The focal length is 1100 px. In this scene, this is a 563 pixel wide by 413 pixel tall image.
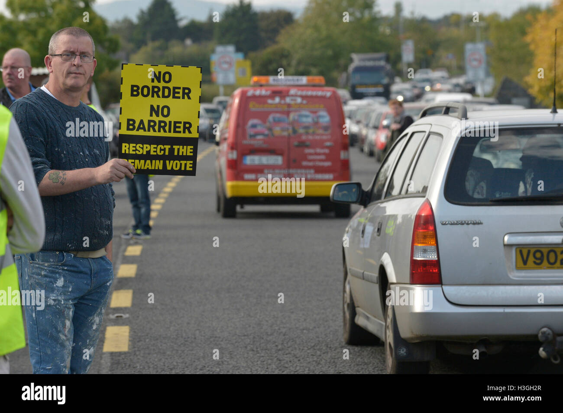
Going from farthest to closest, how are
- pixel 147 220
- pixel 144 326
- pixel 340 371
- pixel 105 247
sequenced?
1. pixel 147 220
2. pixel 144 326
3. pixel 340 371
4. pixel 105 247

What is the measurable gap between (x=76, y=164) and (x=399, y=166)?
2.87 m

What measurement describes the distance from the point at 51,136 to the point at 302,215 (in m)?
13.4

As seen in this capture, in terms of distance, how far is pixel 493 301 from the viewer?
5.65 m

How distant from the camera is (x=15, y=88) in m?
9.52

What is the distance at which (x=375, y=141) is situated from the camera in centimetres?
3625

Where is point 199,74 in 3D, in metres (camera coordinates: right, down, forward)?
(-0.36, -0.59, 4.90)

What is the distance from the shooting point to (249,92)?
1686 centimetres

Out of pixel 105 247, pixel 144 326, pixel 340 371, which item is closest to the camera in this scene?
pixel 105 247

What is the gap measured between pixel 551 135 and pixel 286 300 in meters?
4.24

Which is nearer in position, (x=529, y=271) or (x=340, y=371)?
(x=529, y=271)

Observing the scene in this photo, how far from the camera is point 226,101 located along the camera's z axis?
2960 inches

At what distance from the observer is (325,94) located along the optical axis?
55.7 feet

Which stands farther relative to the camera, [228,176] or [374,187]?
[228,176]

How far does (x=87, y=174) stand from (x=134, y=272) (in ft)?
23.1

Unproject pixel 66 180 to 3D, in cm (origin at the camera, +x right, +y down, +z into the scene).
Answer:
(-89, -11, 454)

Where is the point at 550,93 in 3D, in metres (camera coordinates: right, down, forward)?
(7.11, -2.98, 29.09)

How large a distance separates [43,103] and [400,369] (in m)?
2.55

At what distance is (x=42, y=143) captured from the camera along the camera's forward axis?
15.2 ft

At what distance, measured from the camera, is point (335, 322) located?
876cm

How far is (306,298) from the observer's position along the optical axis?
388 inches

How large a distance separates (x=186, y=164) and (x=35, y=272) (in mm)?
813

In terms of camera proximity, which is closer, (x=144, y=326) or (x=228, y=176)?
(x=144, y=326)
